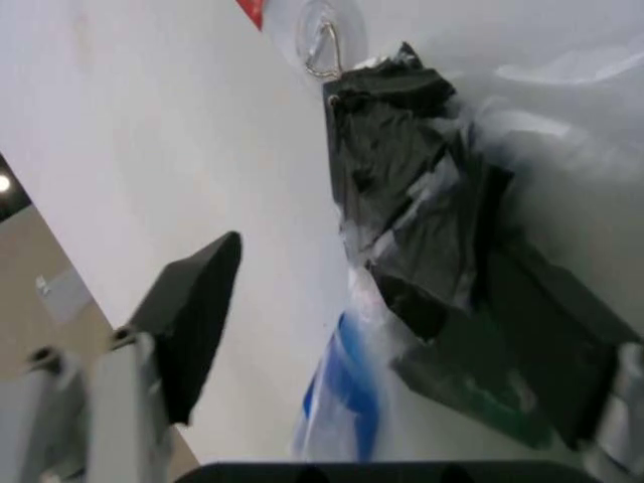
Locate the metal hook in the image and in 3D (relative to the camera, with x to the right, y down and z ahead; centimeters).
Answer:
(322,56), at (0.2, -7.1, 16.6)

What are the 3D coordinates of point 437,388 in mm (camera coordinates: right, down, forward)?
(52, 48, 142)

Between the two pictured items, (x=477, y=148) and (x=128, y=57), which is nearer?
(x=477, y=148)

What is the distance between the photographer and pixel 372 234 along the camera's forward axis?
0.143 metres

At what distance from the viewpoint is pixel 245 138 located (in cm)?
23.4

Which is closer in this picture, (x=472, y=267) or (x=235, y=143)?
(x=472, y=267)

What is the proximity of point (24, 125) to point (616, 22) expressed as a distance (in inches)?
30.52

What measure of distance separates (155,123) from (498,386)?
309mm

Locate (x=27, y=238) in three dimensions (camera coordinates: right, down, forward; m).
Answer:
(-1.662, -0.011, 1.852)

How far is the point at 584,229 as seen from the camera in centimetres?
10.2

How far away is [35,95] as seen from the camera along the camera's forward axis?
0.477 m

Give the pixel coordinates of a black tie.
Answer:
(403,191)

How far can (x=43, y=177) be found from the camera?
0.626m

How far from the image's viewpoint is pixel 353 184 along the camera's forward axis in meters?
0.147

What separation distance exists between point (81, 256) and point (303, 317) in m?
0.647

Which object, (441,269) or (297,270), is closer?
(441,269)

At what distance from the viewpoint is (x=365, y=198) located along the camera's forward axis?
0.143 meters

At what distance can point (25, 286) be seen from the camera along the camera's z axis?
70.15 inches

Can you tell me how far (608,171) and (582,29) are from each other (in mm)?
39
